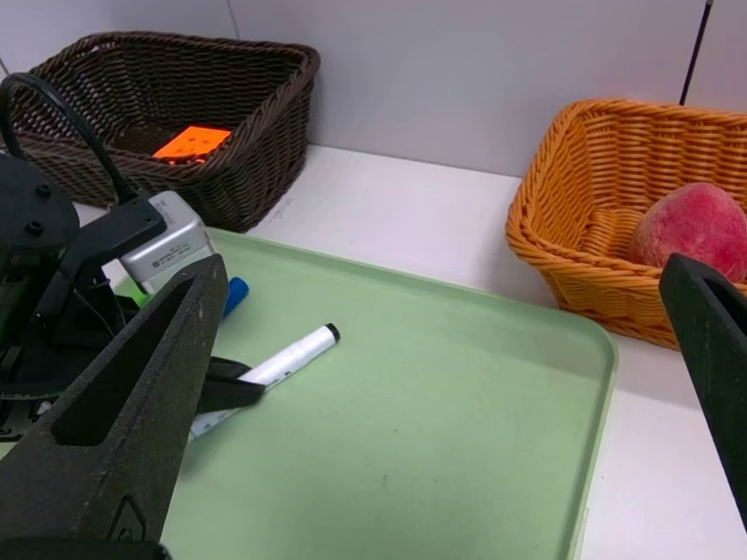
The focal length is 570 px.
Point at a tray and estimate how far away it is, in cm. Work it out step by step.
Location: (390, 487)
Edge pixels: (233, 417), (590, 477)
Size in the image = √((590 - 233)² + (477 - 417)²) = 362 px
Physical size ≈ 22.3 cm
Depth = focal length · physical size / size in the image = 570 · 22.3 / 362 = 35.1 cm
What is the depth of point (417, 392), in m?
0.377
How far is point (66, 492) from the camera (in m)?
0.070
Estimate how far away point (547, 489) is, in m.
0.326
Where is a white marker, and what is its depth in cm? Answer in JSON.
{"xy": [300, 353], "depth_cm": 39.3}
